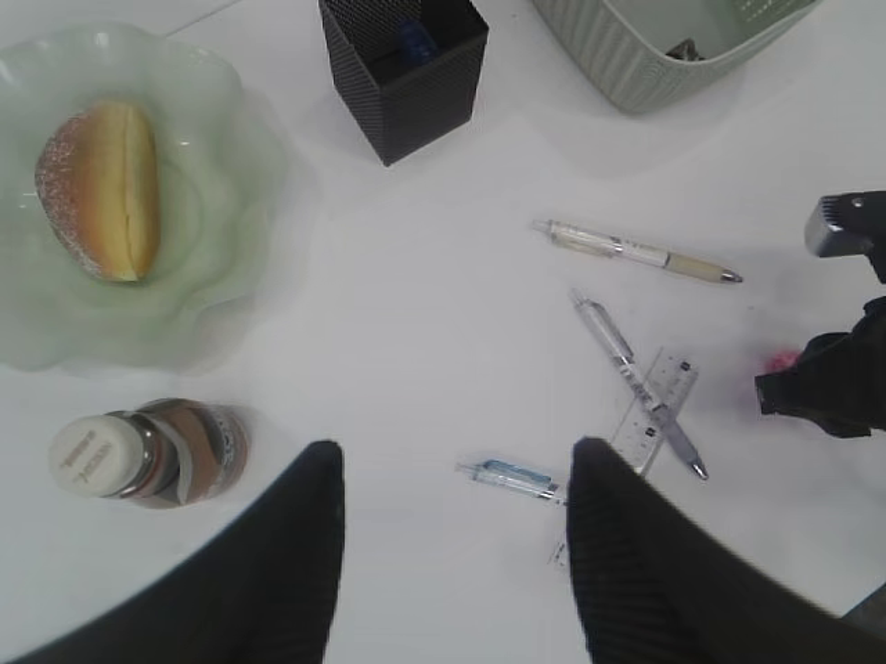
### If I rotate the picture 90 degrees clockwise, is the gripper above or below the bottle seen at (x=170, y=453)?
below

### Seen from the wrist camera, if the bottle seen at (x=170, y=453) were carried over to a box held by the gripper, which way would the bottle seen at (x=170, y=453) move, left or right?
right

